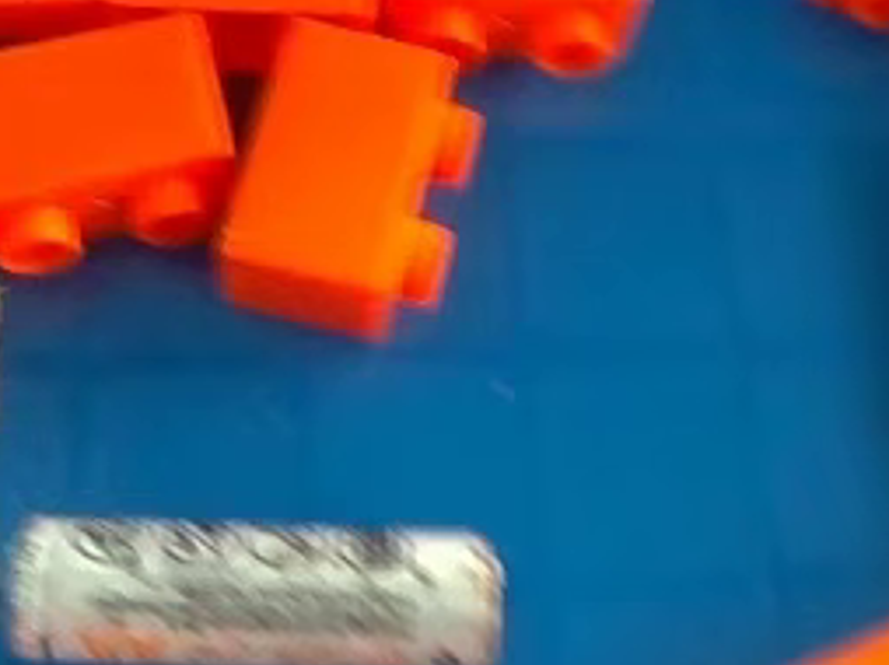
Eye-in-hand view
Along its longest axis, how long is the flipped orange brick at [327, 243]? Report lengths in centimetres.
Looks like 3.3 centimetres.
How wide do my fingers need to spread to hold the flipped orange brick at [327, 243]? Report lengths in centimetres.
1.9 centimetres or so.
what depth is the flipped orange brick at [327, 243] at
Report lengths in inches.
The depth is 5.7 inches.
